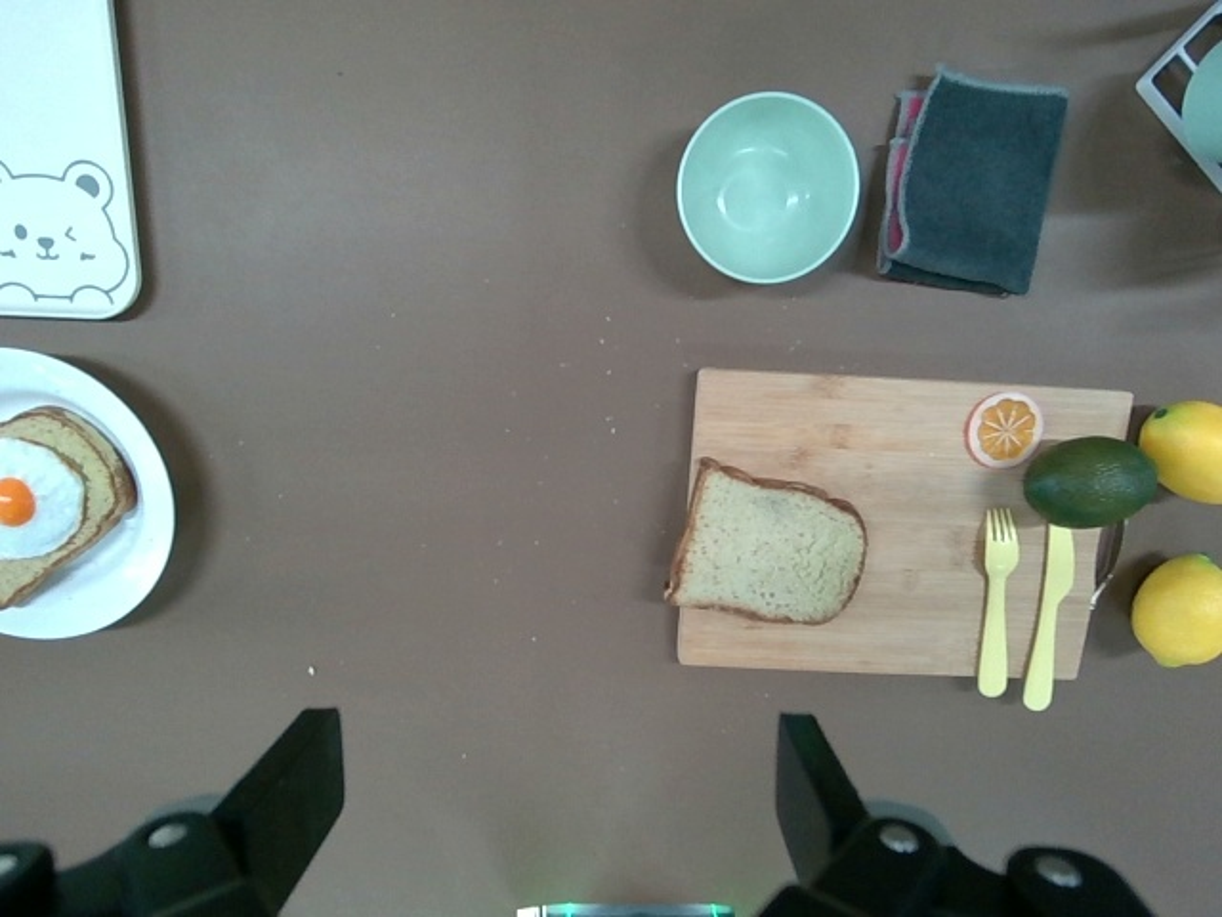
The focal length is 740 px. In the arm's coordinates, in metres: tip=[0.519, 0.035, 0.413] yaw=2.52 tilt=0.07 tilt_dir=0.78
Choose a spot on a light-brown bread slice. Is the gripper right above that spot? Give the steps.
Light-brown bread slice: pixel (770, 549)
Spot straight below the gripper: (602, 440)
Gap right in the picture: about 0.126 m
Gap up in the picture: about -0.080 m
Picture right, in the arm's axes = (cos(yaw), sin(yaw)) = (cos(2.52), sin(2.52)) = (-0.813, 0.582)
Picture up, in the arm's axes = (-sin(yaw), cos(yaw)) = (-0.582, -0.813)
Move = gap right * picture right + gap up * picture up = 0.126 * (-0.813, 0.582) + (-0.080) * (-0.582, -0.813) = (-0.056, 0.138) m
Target = tip + move = (0.519, 0.035) + (-0.056, 0.138) = (0.463, 0.173) m
Distance to move = sqrt((-0.056)^2 + 0.138^2) = 0.149 m
Lined up (within 0.02 m)? 0.149 >= 0.02, so no
